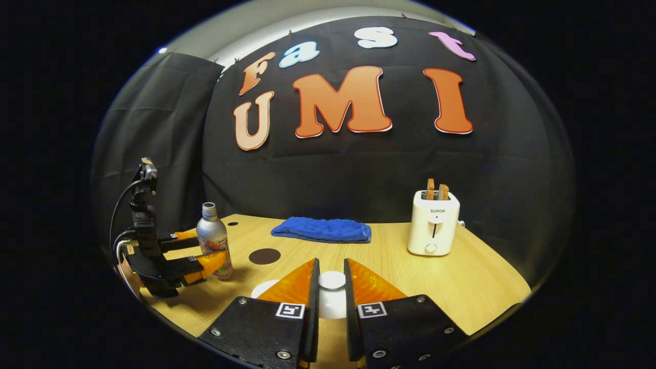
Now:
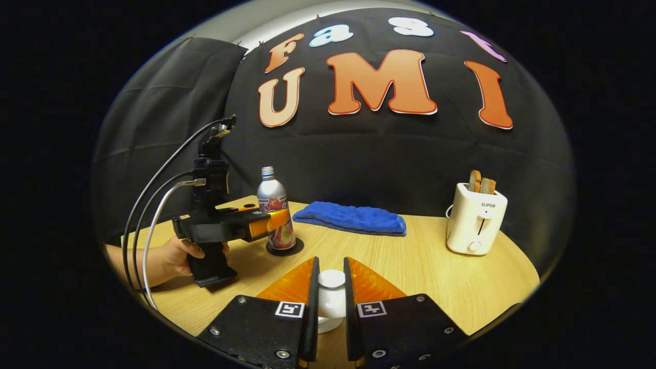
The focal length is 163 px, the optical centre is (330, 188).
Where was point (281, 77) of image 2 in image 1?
[253, 100]
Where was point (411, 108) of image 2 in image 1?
[368, 127]
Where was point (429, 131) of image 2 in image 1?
[386, 146]
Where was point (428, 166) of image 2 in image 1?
[387, 178]
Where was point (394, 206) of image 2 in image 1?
[363, 216]
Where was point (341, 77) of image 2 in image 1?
[305, 101]
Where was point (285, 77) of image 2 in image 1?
[257, 100]
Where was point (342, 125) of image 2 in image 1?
[309, 146]
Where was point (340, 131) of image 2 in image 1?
[306, 152]
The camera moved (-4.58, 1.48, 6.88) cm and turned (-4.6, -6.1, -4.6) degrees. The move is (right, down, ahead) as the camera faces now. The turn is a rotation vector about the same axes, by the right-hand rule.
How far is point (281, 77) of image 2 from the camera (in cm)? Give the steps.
Match in image 1: (253, 100)
Lens distortion: too large to triangulate
Depth by eye ≈ 58.9 cm
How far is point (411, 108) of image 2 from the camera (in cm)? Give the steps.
Match in image 1: (368, 127)
Lens distortion: too large to triangulate
Depth by eye ≈ 39.1 cm
